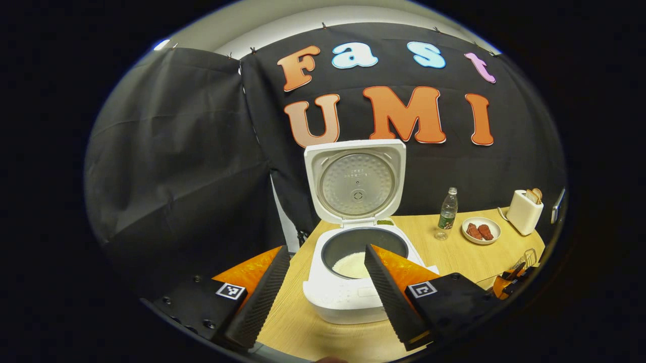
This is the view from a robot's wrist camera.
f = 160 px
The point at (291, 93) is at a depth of 31 inches.
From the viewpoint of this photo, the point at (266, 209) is 40 inches away.
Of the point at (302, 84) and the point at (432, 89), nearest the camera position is the point at (432, 89).
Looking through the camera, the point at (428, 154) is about 24 inches away.
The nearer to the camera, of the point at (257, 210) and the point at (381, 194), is the point at (381, 194).
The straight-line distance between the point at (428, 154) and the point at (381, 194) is 17 inches.
